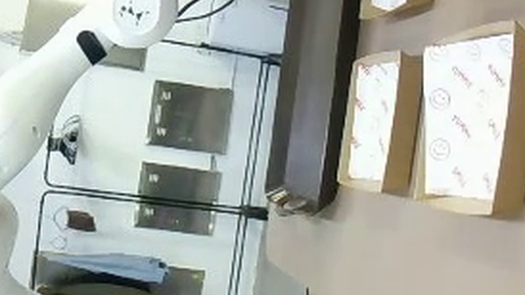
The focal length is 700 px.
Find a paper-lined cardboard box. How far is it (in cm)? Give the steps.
Pixel: (386, 87)
Endpoints: (372, 190), (391, 53)
Span in pixels = √((391 - 372)² + (190 - 53)²) = 138 px
Real span ≈ 14.4 cm
Distance from the camera = focal length × real span / span in pixels = 700 × 14.4 / 138 = 73.0 cm
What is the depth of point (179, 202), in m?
4.293
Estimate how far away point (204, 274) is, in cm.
430.8
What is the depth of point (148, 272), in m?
3.968
